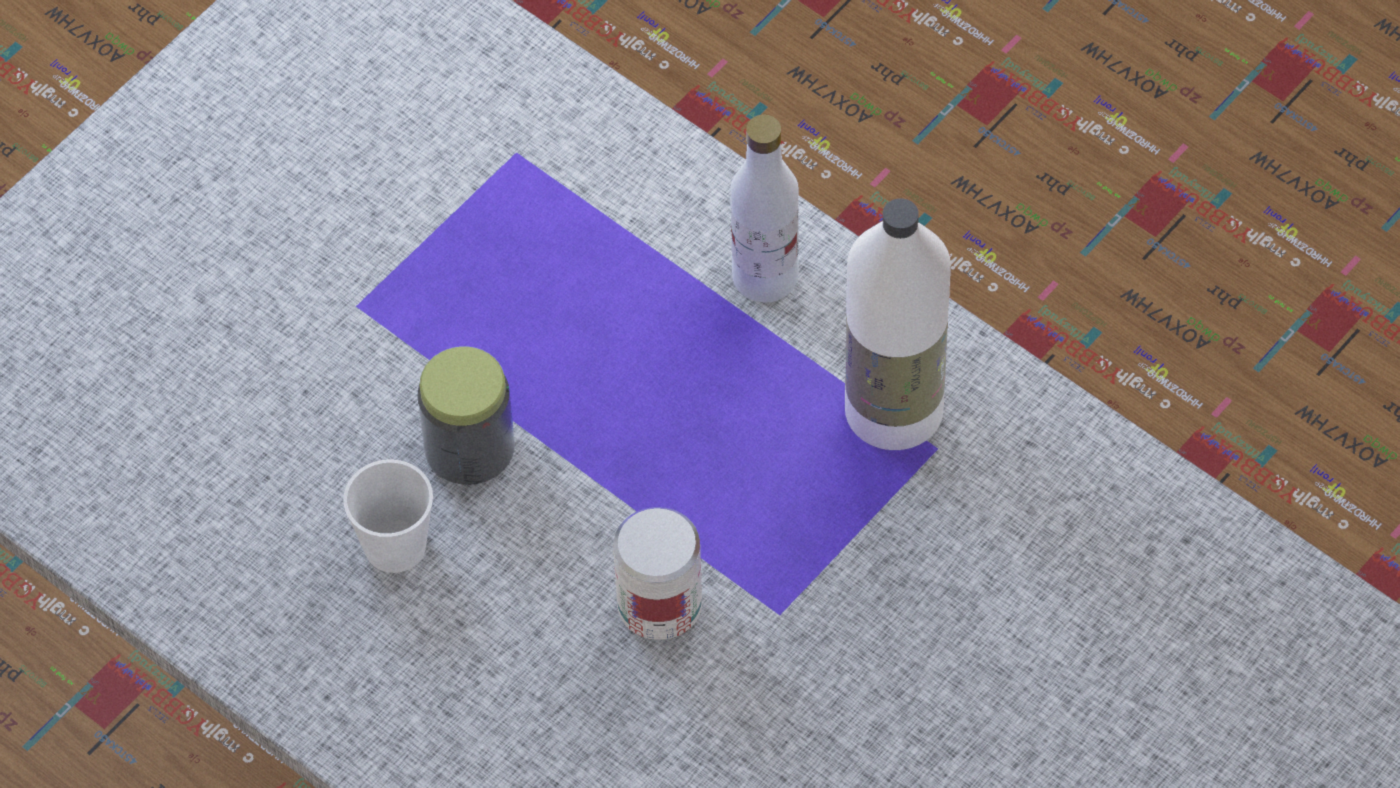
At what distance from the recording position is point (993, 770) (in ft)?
13.216

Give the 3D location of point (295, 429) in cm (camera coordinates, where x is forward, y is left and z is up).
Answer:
(421.9, 36.0, -3.2)

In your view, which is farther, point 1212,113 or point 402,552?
point 1212,113

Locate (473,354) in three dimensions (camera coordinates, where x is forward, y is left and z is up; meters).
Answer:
(4.122, 0.197, 0.034)

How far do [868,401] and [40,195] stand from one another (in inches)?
31.77

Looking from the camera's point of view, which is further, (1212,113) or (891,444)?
(1212,113)

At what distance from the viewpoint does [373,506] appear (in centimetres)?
413.9

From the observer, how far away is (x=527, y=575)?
4.136 meters

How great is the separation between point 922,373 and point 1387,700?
0.487m

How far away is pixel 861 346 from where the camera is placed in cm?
407.5

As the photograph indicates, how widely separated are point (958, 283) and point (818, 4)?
0.410 m

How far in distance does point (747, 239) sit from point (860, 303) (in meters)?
0.213

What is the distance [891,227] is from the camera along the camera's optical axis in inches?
155.51

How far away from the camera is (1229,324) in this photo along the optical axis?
517.2 cm

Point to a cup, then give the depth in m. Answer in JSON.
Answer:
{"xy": [390, 513], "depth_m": 4.156}

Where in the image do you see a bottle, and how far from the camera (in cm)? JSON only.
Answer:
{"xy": [896, 330], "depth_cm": 402.8}

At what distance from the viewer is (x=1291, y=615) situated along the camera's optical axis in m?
4.102

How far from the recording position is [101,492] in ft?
13.741
